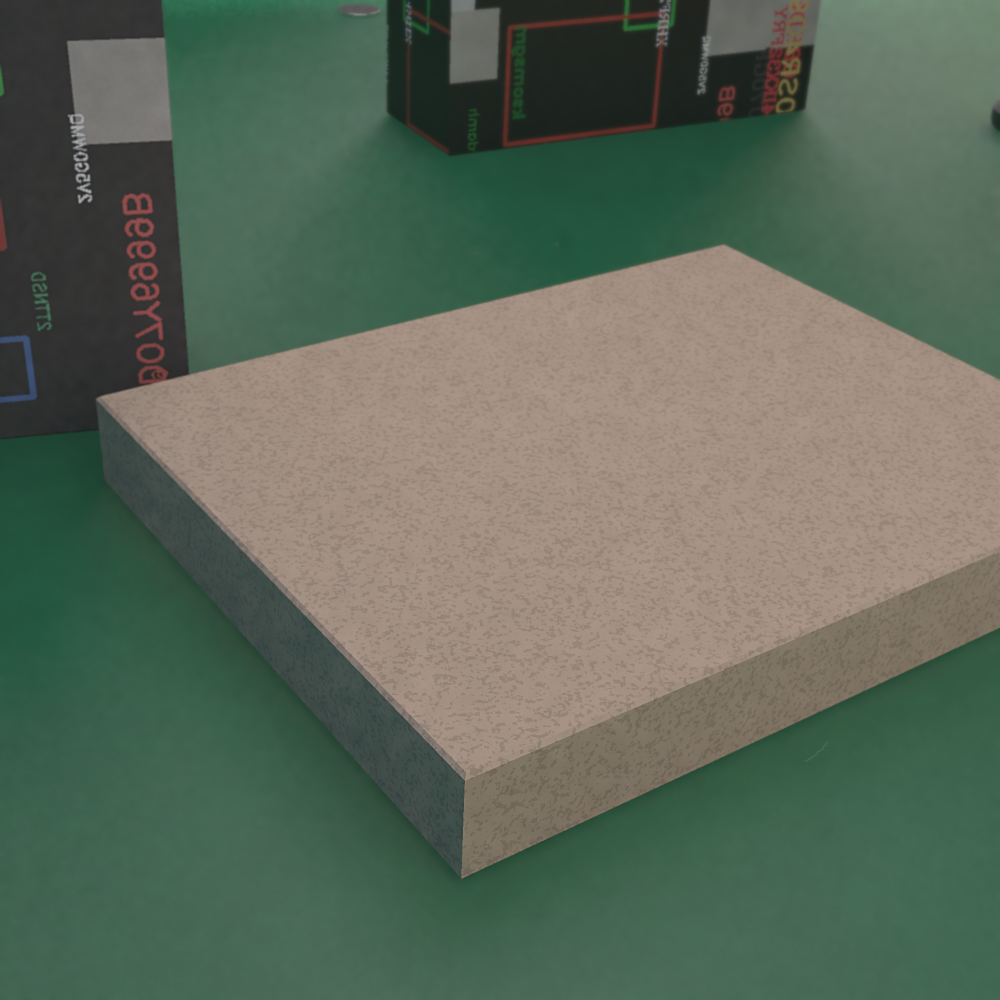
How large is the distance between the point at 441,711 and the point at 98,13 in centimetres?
18.3

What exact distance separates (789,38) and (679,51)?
55 mm

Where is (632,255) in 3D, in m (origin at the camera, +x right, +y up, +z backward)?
(0.044, 0.082, -0.514)

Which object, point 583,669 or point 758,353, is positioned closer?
point 583,669

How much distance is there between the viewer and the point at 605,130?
0.620 metres

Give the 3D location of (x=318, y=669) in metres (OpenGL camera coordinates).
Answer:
(-0.035, -0.032, -0.293)

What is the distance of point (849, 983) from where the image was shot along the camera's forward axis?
9.79 inches

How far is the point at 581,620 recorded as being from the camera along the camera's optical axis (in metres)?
0.292

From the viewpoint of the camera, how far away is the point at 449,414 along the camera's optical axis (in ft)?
1.184

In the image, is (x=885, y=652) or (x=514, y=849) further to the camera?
(x=885, y=652)

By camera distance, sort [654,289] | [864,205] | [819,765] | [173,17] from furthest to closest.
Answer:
[173,17]
[864,205]
[654,289]
[819,765]

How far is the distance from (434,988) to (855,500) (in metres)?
0.147

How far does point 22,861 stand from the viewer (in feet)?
0.869

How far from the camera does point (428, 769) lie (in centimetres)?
26.3

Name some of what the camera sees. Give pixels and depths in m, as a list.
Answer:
- box (578, 530): 0.319 m

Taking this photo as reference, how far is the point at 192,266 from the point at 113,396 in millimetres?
139

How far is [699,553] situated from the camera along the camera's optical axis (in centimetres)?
31.3

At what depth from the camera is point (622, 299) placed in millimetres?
422
